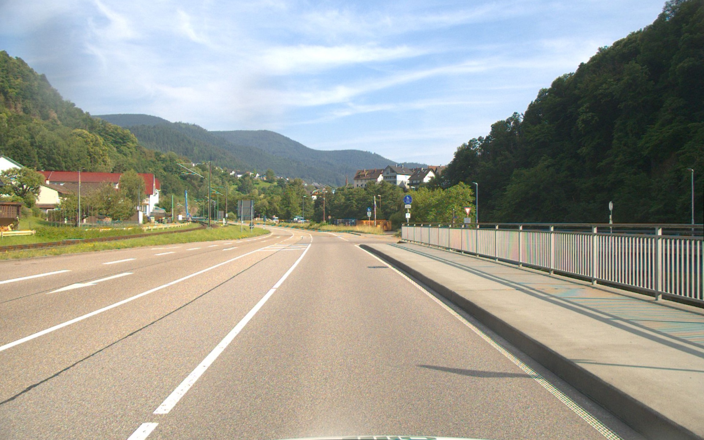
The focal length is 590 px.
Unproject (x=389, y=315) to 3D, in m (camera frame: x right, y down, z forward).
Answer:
(0.52, 1.54, 9.66)

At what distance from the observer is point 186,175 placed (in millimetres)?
65639

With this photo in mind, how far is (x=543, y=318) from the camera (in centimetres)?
809

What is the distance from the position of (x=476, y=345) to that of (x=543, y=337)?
86 cm

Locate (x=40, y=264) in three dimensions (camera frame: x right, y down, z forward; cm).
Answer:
(-1045, 151, 1951)

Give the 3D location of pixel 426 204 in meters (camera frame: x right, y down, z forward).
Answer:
(8.99, -1.45, 76.96)

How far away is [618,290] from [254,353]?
23.9 feet

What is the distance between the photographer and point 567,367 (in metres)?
5.84

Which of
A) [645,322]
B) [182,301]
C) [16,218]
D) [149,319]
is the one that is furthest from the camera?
[16,218]

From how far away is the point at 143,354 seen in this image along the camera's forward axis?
6579 millimetres

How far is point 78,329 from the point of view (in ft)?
26.3

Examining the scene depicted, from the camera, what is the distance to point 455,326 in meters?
8.66

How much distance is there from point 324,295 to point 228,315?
3.10 metres

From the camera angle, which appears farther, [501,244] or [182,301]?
[501,244]

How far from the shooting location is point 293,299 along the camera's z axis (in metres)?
11.6

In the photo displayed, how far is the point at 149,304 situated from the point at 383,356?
218 inches

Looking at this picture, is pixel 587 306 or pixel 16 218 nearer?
pixel 587 306

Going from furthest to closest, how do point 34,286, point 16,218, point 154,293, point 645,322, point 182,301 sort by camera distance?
point 16,218
point 34,286
point 154,293
point 182,301
point 645,322

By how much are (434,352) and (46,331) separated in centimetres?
516

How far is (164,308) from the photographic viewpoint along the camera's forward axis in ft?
33.3

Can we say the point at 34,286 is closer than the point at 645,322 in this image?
No

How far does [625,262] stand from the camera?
11.0m

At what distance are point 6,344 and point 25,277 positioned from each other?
8.87 metres
